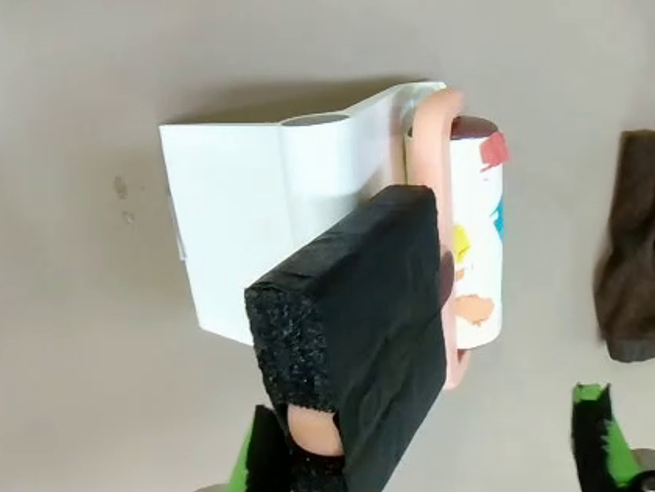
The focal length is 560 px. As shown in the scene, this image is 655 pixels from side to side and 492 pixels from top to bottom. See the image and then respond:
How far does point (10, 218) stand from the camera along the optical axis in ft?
0.796

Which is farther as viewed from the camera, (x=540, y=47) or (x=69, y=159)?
(x=540, y=47)

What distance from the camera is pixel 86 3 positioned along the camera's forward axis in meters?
0.222

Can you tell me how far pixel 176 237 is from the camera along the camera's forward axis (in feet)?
0.874

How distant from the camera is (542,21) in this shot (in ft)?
0.916

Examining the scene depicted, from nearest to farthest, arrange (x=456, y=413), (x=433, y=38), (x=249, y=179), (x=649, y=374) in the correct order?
1. (x=249, y=179)
2. (x=433, y=38)
3. (x=456, y=413)
4. (x=649, y=374)

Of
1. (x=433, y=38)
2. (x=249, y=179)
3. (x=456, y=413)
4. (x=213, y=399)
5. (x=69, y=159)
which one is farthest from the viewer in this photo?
(x=456, y=413)

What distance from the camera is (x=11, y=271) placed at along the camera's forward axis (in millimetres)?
250

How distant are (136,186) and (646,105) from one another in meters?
0.306

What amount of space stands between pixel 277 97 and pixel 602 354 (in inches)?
11.46

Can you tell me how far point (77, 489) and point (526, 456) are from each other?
0.316m

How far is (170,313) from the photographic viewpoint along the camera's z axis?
0.279 m

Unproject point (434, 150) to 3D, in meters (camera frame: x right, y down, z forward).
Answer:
(0.038, -0.034, 0.196)

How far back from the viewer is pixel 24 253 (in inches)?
9.82

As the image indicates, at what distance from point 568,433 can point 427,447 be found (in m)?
0.125

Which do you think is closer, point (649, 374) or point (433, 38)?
point (433, 38)

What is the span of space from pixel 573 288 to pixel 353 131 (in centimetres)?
23.3

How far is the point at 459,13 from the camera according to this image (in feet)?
0.876

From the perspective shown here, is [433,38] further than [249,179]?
Yes

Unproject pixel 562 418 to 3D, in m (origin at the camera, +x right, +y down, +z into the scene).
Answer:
(0.174, 0.129, 0.380)

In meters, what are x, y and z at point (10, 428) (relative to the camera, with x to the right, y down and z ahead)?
(-0.183, 0.100, 0.274)

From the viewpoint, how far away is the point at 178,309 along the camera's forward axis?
0.916 feet

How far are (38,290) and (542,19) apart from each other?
30.1cm
